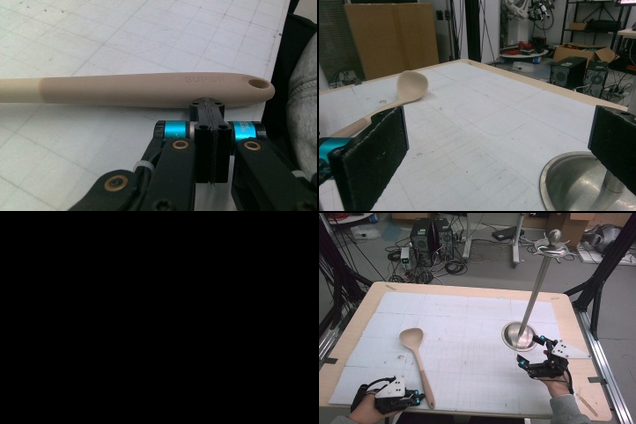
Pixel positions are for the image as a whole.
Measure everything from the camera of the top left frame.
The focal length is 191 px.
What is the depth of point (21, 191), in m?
0.087
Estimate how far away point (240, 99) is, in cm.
10.1
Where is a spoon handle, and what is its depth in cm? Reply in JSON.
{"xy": [145, 90], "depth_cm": 9.5}
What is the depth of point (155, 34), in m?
0.152
